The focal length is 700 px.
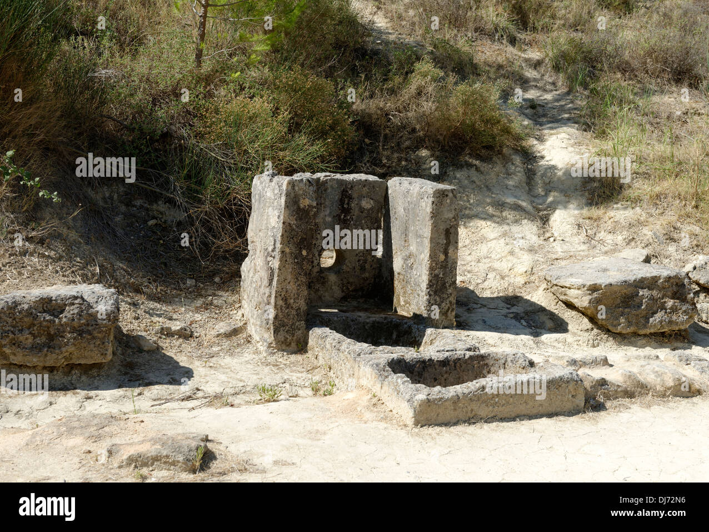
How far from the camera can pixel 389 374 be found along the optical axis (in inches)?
198

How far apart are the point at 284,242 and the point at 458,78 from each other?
680 centimetres

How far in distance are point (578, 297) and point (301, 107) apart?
4.39 meters

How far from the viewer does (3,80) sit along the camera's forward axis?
7090 millimetres

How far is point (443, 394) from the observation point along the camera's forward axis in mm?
4639

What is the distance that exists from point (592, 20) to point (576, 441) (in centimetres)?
1148

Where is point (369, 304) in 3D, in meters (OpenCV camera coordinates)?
(0.16, 0.41, 7.41)

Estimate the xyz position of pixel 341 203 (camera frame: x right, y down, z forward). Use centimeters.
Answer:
(-13, -65, 719)

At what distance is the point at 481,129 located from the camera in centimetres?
1038

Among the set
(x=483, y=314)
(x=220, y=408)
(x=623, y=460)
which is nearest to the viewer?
(x=623, y=460)

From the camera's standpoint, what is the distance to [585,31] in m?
13.5

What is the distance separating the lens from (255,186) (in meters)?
6.94

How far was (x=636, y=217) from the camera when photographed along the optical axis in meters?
9.21

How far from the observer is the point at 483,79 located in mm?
11530

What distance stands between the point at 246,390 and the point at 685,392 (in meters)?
3.46

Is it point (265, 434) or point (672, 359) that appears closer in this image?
point (265, 434)

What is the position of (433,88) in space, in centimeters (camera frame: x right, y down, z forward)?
(122, -275, 1084)

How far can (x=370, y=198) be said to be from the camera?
728cm

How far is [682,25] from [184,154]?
33.2 ft

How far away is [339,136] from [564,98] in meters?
4.71

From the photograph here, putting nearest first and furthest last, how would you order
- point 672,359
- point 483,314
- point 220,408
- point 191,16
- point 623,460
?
point 623,460 → point 220,408 → point 672,359 → point 483,314 → point 191,16

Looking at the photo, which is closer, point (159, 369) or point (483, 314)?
point (159, 369)

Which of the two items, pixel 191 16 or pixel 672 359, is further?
pixel 191 16
